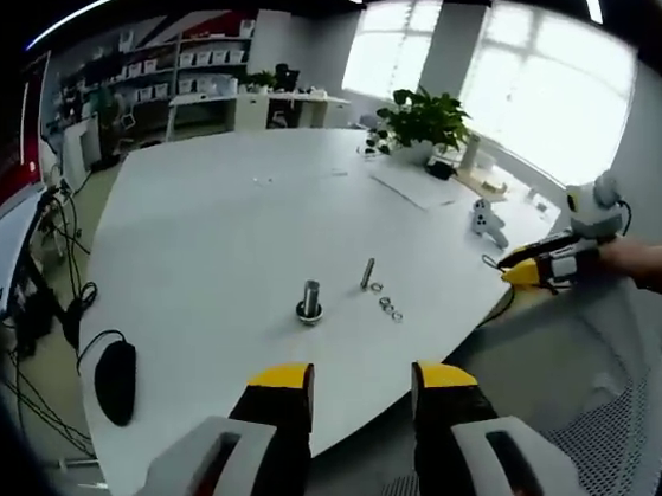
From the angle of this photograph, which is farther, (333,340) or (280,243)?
(280,243)

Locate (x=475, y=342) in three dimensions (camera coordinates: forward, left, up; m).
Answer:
(0.343, -0.235, -0.158)

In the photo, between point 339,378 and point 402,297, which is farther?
point 402,297

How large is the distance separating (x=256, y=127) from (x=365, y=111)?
181.2cm

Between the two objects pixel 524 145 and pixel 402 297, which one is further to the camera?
pixel 524 145

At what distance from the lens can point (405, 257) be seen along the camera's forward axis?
0.485 metres

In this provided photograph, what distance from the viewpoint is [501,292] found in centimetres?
44.1

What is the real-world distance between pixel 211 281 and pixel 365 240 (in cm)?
30.4

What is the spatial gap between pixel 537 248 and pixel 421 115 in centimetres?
85.2

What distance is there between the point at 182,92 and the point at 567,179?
6.494m

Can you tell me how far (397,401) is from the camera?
260mm

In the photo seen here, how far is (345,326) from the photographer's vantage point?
0.339 metres

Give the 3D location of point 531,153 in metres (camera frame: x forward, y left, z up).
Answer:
(1.843, -2.035, 1.017)

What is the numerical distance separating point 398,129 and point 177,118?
17.021 feet

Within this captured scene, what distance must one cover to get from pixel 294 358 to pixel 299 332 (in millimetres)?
40

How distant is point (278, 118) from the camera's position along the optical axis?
154.07 inches

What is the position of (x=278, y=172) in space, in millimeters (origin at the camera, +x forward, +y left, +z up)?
(717, 159, 225)

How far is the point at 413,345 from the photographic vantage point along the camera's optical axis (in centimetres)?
32.6

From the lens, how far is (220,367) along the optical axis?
25.9 centimetres

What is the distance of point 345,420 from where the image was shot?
0.233 metres

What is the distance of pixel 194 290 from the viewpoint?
34.1cm

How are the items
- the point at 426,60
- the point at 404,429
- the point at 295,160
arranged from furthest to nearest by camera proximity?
the point at 426,60, the point at 295,160, the point at 404,429

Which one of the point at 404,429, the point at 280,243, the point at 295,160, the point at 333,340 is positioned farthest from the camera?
the point at 295,160
